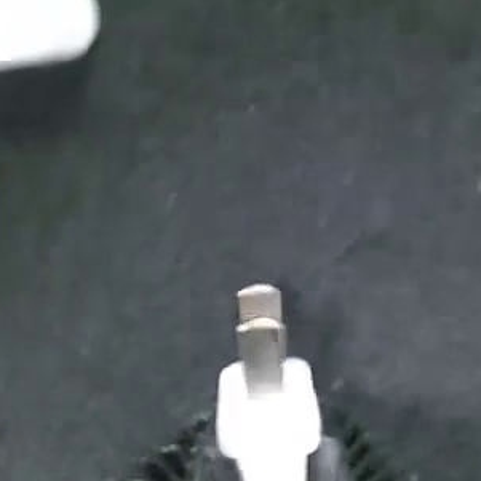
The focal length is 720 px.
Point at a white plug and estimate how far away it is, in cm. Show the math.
Location: (266, 414)
Opposite edges: (218, 441), (320, 441)
Span in the image = 320 - 218 = 102 px
Real span ≈ 1.6 cm
Depth = focal length * real span / span in the image = 720 * 1.6 / 102 = 11.3 cm
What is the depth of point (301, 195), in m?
0.113
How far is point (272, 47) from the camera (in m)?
0.104
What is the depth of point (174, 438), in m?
0.118
